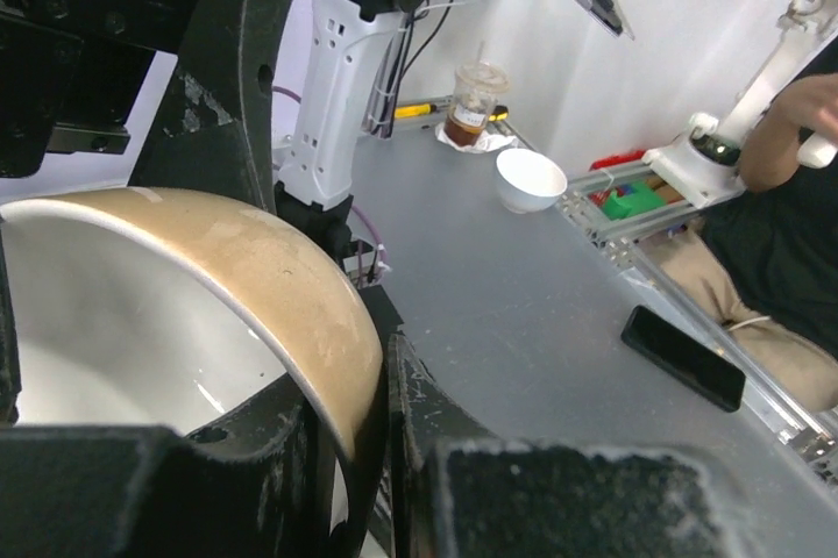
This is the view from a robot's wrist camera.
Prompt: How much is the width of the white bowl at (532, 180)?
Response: roughly 4.4 inches

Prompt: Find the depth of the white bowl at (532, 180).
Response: roughly 31.5 inches

